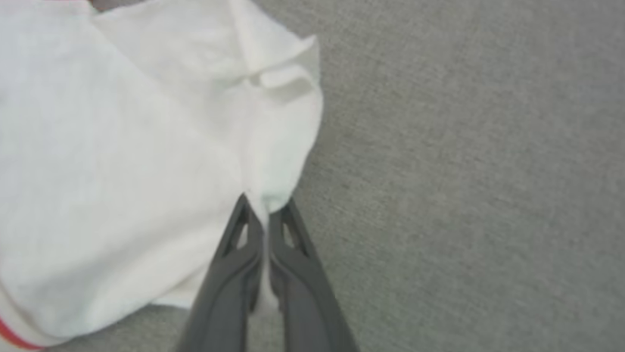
the point at column 595, row 295 or the point at column 602, row 71 nearer camera = point at column 595, row 295
the point at column 141, row 285 z distance from camera (inches) = 5.4
depth to the point at column 10, row 295 (inches) = 4.9
camera range to the point at column 85, row 237 (inches) = 5.2
camera range to the point at column 58, row 78 (inches) = 5.6
Distance (the point at column 85, row 237, the point at column 58, row 78) (inches) = 2.7
